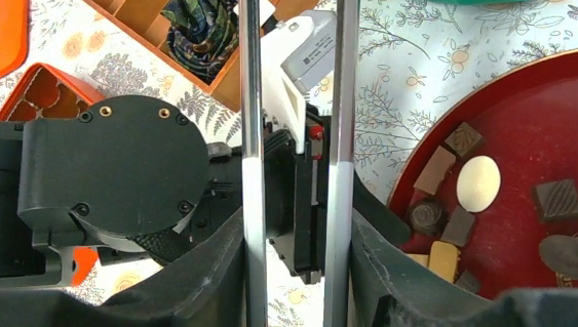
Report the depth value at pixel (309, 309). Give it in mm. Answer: about 355 mm
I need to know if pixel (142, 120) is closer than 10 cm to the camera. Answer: no
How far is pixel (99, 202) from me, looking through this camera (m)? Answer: about 0.172 m
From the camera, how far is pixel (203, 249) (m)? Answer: about 0.104 m
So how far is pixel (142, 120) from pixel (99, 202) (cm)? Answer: about 3.6 cm
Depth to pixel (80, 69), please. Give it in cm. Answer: about 54.8 cm
